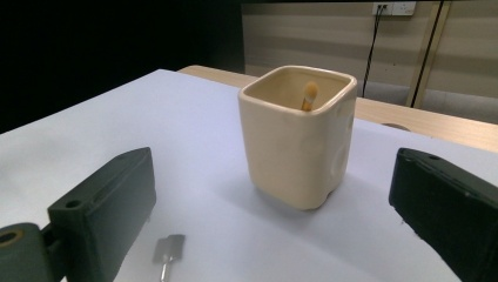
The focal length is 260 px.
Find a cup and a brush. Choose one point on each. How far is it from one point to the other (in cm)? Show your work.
Cup: at (296, 139), depth ≈ 19.0 cm
Brush: at (168, 247), depth ≈ 22.8 cm
Difference in the image plane ≈ 14.5 cm
Depth difference = 22.8 − 19.0 = 3.8 cm
Distance = √(difference in the image plane² + depth difference²) = √(14.5² + 3.8²) = 15.0 cm
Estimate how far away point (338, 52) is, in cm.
139.2
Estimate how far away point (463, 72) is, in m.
1.132
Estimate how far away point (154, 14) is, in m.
0.997
